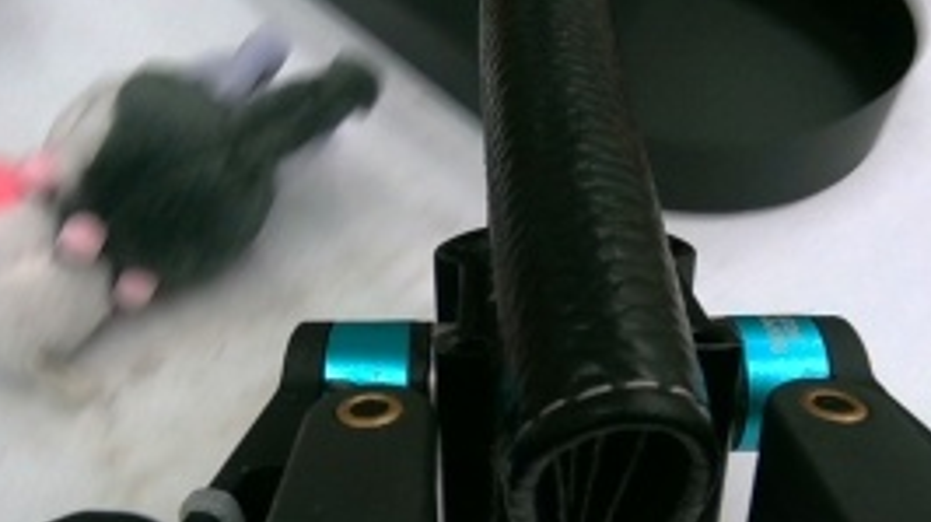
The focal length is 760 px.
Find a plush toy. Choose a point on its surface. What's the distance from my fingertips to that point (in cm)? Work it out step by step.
Where the fingertips would meet: at (556, 376), depth ≈ 11.2 cm
Plush toy: at (40, 239), depth ≈ 18.6 cm
Forward = object depth - fingertip depth = 18.6 - 11.2 = 7.4 cm
Right of the fingertips ≈ -12.1 cm
Down from the fingertips ≈ -2.9 cm
Distance = √(forward² + right² + down²) = √(7.4² + (-12.1)² + (-2.9)²) = 14.5 cm
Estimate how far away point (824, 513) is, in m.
0.065
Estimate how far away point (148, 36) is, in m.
0.311
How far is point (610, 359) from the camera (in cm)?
7.4
